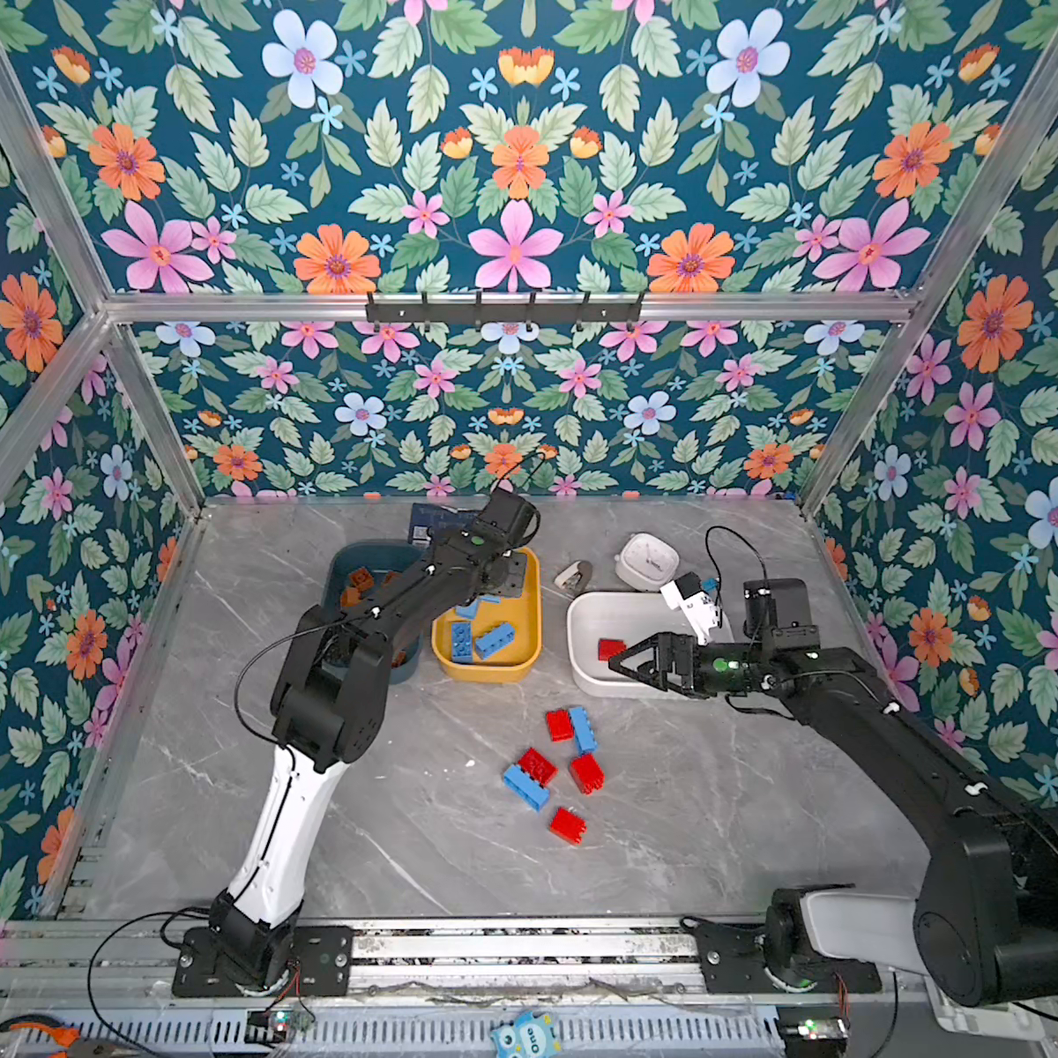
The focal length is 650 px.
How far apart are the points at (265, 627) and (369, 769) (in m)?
0.302
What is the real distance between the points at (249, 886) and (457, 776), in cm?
32.5
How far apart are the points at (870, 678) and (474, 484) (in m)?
0.772
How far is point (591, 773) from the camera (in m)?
0.876
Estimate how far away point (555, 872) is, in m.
0.819
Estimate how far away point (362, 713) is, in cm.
58.0
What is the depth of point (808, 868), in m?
0.823
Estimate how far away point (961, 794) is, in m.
0.460
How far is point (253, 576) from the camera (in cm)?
111.6
